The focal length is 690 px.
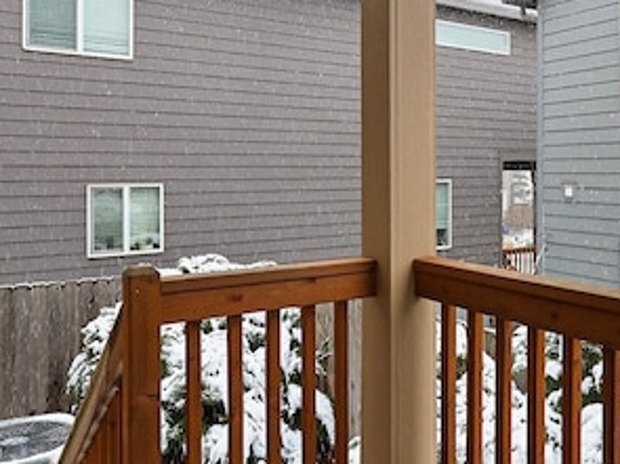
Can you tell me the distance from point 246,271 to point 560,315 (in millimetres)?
894

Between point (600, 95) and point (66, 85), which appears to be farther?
point (66, 85)

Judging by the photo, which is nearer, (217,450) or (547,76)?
(217,450)

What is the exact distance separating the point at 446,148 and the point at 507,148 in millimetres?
857

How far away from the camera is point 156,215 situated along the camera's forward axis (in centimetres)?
679

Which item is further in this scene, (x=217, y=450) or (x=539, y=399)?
(x=217, y=450)

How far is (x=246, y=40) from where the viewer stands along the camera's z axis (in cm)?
707

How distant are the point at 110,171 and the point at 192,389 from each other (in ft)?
16.1

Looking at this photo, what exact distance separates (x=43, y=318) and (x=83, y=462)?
11.6 feet

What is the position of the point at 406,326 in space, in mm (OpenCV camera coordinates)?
(317, 300, 2206)

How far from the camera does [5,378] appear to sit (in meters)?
5.44

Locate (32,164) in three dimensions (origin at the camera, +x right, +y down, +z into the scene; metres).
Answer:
(-2.33, -0.60, 6.32)

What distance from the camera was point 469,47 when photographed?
7.84 metres

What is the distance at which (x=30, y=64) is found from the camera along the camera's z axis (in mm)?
6243

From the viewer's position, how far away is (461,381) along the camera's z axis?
375 cm

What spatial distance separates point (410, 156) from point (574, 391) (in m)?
0.89

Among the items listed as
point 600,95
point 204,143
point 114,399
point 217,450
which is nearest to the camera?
point 114,399

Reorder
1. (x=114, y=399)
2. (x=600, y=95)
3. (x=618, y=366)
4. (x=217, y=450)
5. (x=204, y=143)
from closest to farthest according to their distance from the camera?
1. (x=618, y=366)
2. (x=114, y=399)
3. (x=217, y=450)
4. (x=600, y=95)
5. (x=204, y=143)

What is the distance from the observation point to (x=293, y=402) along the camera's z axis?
4183 mm

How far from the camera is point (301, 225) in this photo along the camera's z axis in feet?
24.1

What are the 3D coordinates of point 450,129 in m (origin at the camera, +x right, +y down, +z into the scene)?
(1.65, -1.21, 7.81)

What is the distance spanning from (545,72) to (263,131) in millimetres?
3090

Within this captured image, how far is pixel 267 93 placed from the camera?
724 centimetres
